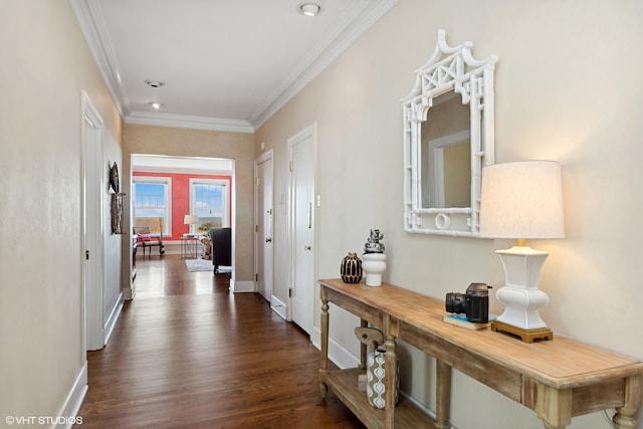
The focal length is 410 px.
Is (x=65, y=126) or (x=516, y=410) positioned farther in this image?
(x=65, y=126)

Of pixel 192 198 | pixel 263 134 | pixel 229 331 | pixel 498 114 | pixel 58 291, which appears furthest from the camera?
pixel 192 198

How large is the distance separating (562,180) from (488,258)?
0.47 metres

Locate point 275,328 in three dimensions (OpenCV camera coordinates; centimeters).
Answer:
(-49, 121, 435)

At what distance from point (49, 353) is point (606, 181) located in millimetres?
2564

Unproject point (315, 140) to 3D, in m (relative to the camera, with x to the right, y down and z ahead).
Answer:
(-0.05, -0.69, 3.77)

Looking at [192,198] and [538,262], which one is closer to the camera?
[538,262]

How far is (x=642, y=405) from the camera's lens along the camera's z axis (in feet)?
4.03

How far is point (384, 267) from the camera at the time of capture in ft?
7.92

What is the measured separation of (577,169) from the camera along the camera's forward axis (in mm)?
1447

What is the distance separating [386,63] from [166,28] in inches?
69.7

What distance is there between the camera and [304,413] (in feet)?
8.23

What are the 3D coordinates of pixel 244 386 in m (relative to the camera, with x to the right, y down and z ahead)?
(-0.54, 1.22, 2.88)

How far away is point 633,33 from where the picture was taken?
4.17 feet

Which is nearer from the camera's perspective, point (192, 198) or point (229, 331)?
point (229, 331)

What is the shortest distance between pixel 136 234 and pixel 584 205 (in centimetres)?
1156

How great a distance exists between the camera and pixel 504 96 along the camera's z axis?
173 cm

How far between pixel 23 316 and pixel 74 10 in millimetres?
1928

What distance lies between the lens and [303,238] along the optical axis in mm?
4168

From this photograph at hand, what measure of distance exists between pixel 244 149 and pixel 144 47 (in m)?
2.87

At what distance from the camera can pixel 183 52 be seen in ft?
11.8

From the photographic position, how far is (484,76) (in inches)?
70.3

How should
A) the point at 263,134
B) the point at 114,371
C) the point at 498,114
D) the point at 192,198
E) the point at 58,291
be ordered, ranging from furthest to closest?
the point at 192,198, the point at 263,134, the point at 114,371, the point at 58,291, the point at 498,114
